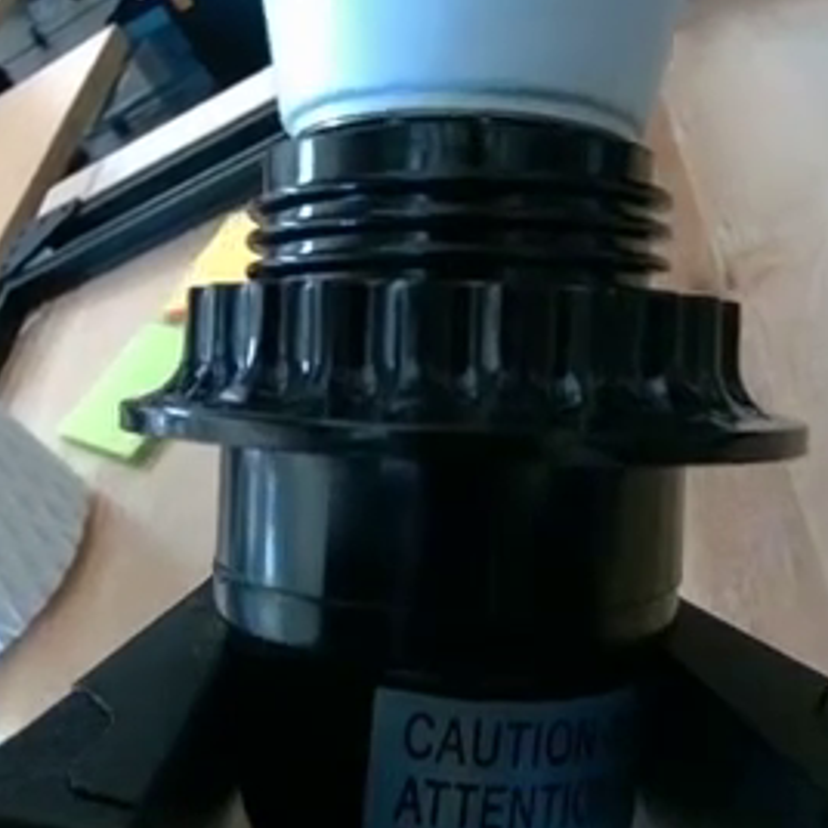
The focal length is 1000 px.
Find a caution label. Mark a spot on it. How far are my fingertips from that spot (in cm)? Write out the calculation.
Where the fingertips would meet: at (436, 608), depth ≈ 11.0 cm
Caution label: at (498, 792), depth ≈ 7.6 cm
Forward = object depth - fingertip depth = 7.6 - 11.0 = -3.4 cm
Right of the fingertips ≈ 0.2 cm
Down from the fingertips ≈ 0.8 cm
Distance = √(forward² + right² + down²) = √((-3.4)² + 0.2² + 0.8²) = 3.5 cm
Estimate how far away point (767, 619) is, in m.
0.256
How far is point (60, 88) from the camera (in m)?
1.106
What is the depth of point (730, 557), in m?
0.273
